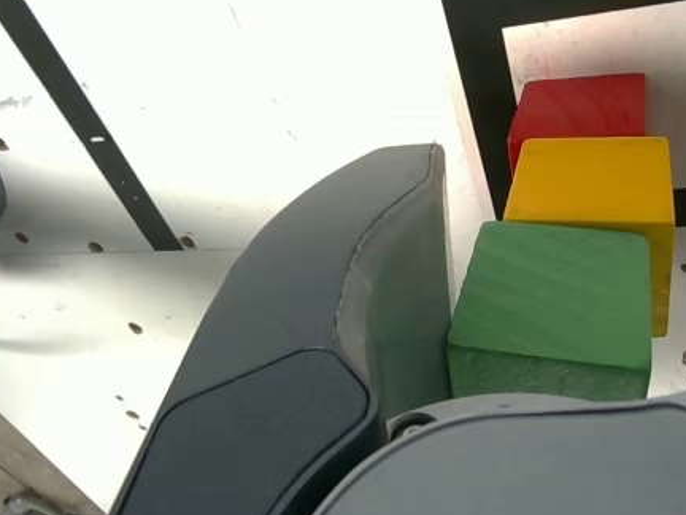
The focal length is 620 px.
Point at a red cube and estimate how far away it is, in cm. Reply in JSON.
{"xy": [580, 107], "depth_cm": 19.6}
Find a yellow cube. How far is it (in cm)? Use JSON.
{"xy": [574, 181], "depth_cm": 16.1}
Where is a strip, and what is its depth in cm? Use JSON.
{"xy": [16, 16], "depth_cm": 25.4}
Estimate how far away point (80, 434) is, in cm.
50.8
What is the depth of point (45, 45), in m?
0.260
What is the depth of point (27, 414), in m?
0.507
